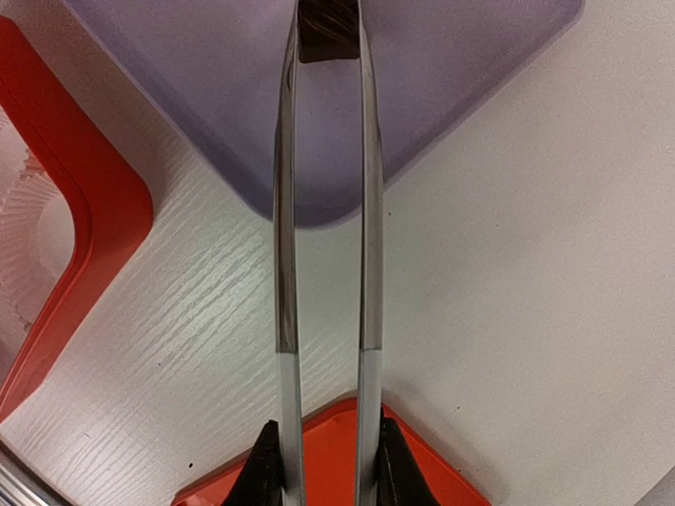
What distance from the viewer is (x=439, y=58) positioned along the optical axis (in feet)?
0.475

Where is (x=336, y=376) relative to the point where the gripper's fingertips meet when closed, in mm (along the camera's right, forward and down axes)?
(4, 88, 12)

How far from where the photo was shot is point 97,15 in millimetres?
129

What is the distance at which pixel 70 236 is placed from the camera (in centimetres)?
15.2

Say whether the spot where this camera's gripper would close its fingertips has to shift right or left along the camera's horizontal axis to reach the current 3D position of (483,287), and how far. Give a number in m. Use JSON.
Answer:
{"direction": "right", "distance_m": 0.079}

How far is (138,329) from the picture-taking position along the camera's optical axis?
170mm

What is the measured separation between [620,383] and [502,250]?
0.553ft

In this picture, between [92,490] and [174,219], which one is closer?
[174,219]

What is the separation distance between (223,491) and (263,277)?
152mm

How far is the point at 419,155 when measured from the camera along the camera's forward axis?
5.94 inches

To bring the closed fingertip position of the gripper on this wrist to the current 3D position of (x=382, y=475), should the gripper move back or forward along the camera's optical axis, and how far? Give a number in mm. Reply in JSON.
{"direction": "back", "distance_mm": 27}

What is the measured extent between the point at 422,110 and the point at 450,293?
89 millimetres

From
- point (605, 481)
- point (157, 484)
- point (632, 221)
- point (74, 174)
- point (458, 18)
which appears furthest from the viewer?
point (605, 481)

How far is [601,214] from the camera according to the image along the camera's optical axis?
16.8cm

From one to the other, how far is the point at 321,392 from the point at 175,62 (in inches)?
7.05

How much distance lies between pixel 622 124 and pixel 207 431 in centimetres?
30.6

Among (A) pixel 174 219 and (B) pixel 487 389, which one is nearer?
(A) pixel 174 219

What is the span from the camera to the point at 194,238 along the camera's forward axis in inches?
6.32

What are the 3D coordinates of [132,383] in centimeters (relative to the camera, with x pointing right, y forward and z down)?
(-11.3, 17.7, 7.4)

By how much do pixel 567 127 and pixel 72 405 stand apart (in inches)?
13.31

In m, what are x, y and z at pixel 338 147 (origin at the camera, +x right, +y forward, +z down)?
(0.004, 0.153, -0.046)

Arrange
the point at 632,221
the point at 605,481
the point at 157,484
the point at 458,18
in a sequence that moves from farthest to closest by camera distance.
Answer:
the point at 605,481 > the point at 157,484 > the point at 632,221 > the point at 458,18

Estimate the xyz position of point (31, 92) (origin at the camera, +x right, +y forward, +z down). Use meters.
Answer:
(-0.124, 0.105, -0.067)

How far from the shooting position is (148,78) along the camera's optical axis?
139 mm

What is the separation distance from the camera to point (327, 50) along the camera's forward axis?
0.412 ft

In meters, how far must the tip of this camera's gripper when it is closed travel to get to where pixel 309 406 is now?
0.097
